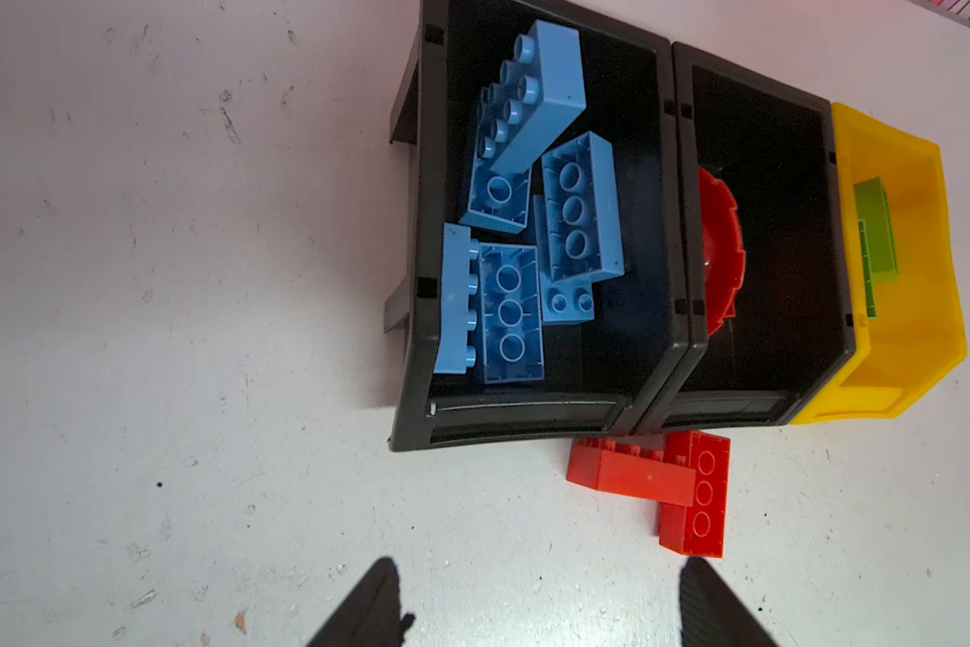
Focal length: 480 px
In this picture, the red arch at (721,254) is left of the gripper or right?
right
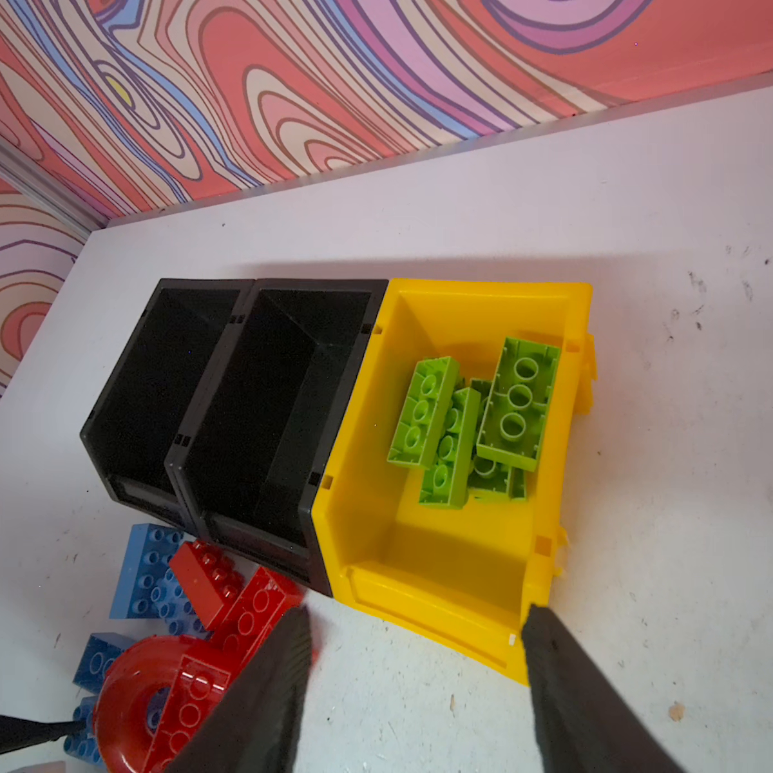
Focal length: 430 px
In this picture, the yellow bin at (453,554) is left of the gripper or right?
right
